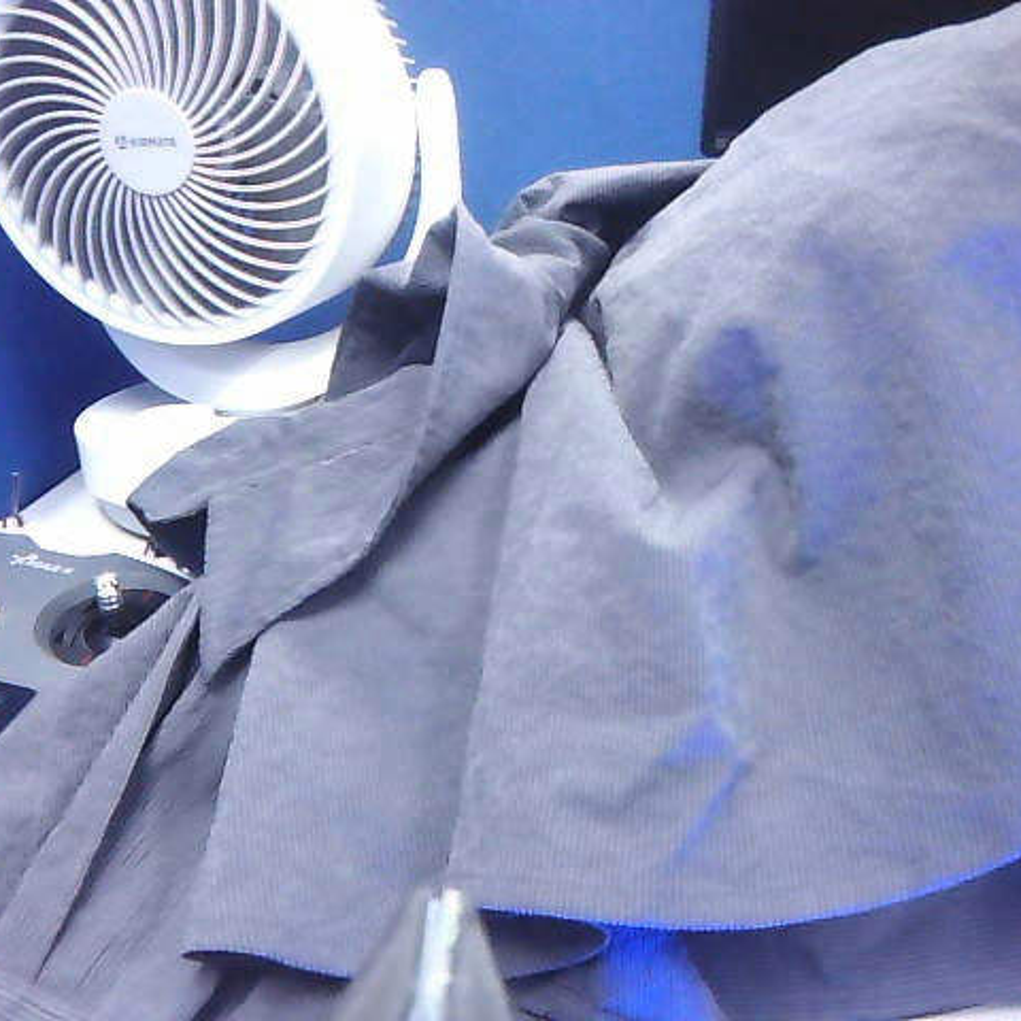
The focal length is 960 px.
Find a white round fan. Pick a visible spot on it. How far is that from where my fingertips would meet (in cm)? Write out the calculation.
Where the fingertips would meet: at (440, 900), depth ≈ 9.5 cm
White round fan: at (198, 164), depth ≈ 45.4 cm
Forward = object depth - fingertip depth = 45.4 - 9.5 = 35.9 cm
Right of the fingertips ≈ -14.8 cm
Down from the fingertips ≈ -20.1 cm
Distance = sqrt(forward^2 + right^2 + down^2) = sqrt(35.9^2 + (-14.8)^2 + (-20.1)^2) = 43.7 cm
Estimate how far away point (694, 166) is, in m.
0.338
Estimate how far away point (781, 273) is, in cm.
24.8
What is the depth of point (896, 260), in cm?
23.6
